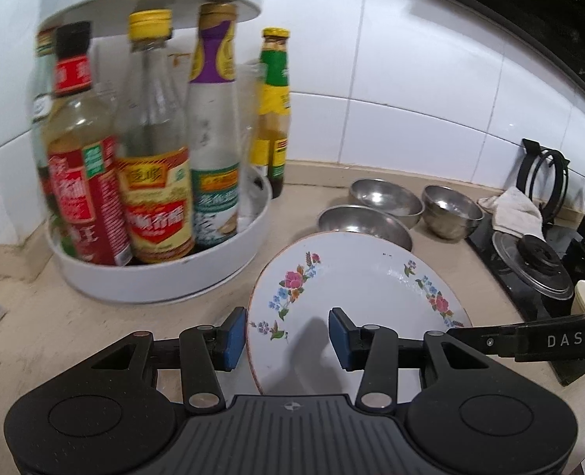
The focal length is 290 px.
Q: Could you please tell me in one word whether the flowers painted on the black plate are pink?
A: White
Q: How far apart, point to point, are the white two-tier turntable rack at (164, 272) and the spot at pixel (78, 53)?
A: I get 20.0 cm.
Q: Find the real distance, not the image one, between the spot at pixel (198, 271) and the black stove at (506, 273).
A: 43.8 cm or so.
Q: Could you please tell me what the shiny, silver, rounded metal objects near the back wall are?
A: Metal bowls
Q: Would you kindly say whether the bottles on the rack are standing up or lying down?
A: Standing upright
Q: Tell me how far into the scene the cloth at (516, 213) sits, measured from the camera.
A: It's 51.0 cm away.
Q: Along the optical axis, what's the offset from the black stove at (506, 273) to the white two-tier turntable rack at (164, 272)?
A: About -12.7 cm.
